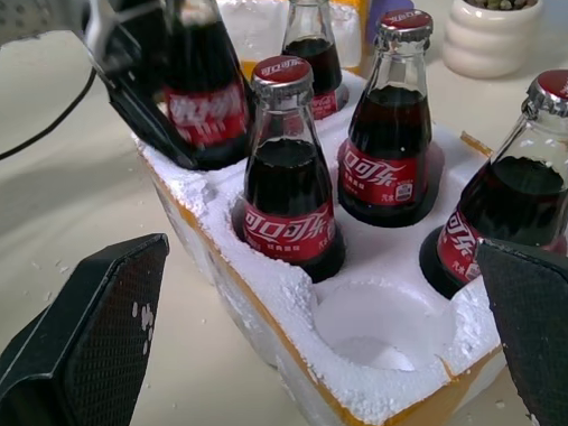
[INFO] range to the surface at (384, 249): 27.0 cm.
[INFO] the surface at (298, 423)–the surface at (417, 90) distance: 20.6 cm.
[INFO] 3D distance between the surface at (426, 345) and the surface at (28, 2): 30.9 cm.
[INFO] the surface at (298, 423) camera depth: 26.8 cm.
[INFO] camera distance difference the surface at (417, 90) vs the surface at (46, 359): 19.1 cm.
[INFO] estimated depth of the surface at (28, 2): 27.1 cm.
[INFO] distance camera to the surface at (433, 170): 28.0 cm.
